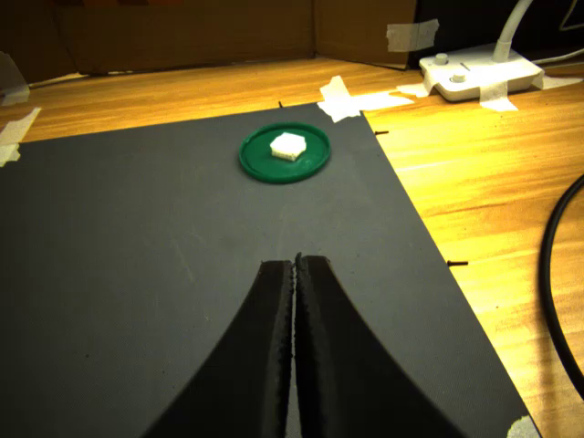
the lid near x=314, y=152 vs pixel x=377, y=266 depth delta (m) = 0.08
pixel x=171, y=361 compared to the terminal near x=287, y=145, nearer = pixel x=171, y=361
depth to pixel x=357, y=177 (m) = 0.40
